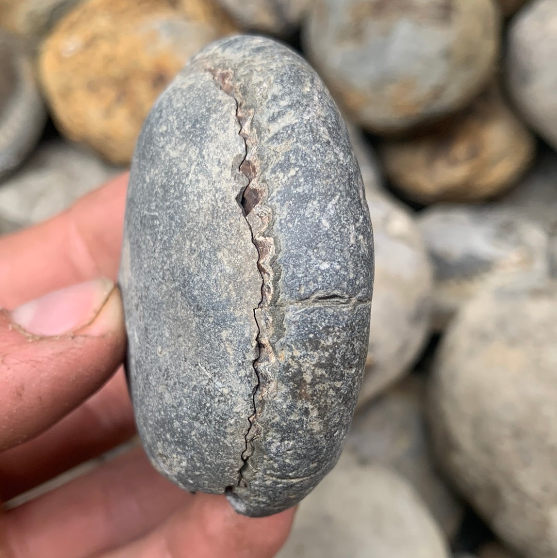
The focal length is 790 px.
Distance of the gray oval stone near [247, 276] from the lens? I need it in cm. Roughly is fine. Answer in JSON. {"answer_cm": 12}
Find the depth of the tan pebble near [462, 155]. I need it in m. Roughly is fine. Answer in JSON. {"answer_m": 0.26}
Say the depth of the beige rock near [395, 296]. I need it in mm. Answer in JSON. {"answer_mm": 216}
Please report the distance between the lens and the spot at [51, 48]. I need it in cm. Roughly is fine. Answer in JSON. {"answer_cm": 26}
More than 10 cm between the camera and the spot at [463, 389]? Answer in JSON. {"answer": true}
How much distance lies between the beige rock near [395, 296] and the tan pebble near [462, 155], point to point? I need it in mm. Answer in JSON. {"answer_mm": 70}
